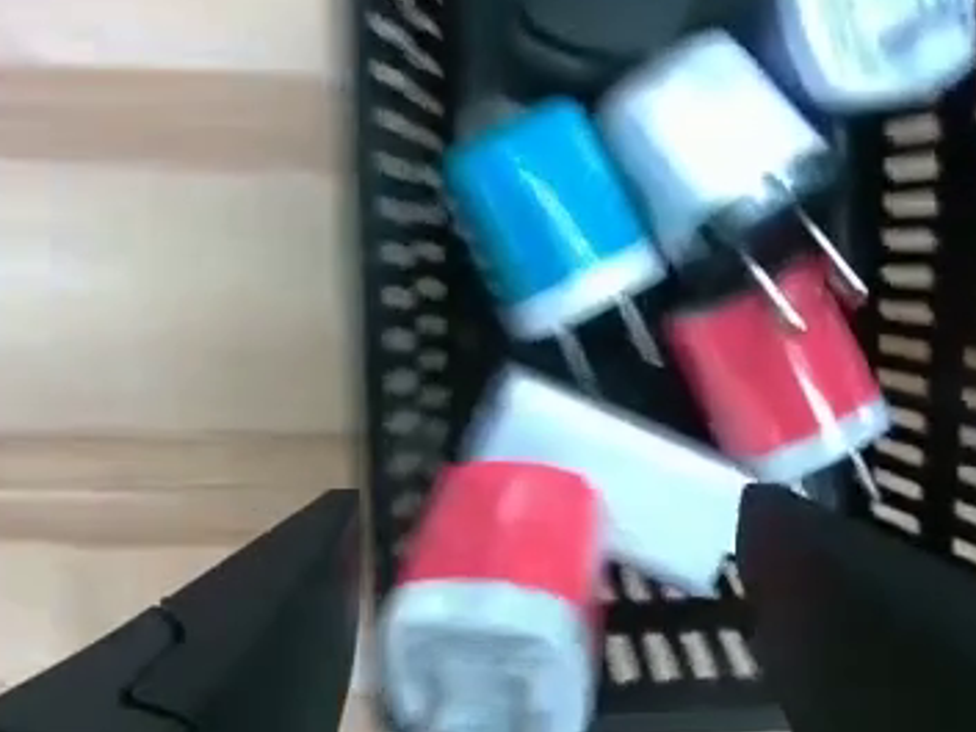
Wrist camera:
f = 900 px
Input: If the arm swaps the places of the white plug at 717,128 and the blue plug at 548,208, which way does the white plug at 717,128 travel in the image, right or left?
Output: left
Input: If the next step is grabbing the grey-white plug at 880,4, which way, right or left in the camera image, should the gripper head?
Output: right
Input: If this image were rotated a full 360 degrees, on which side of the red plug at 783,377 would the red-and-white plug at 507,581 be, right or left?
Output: left
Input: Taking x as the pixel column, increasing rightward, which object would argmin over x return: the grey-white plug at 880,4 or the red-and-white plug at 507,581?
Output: the red-and-white plug
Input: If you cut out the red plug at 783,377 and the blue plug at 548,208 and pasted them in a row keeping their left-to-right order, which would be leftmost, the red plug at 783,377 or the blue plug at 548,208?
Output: the blue plug
